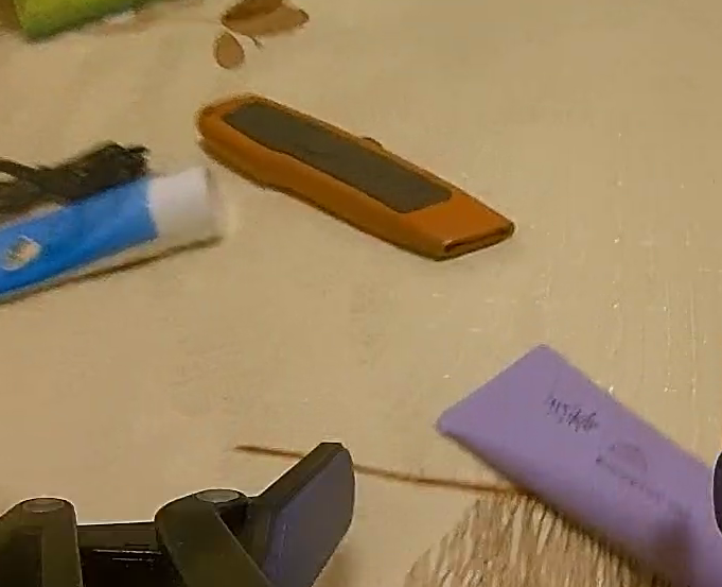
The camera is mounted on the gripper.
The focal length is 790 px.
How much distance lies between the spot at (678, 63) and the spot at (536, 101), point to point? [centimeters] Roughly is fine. 8cm
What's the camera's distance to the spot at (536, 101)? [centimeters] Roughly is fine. 34cm
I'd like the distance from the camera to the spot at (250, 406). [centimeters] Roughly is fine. 25cm
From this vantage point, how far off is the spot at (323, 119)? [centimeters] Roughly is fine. 35cm
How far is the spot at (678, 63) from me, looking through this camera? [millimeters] 346mm
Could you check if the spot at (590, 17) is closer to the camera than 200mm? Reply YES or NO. NO
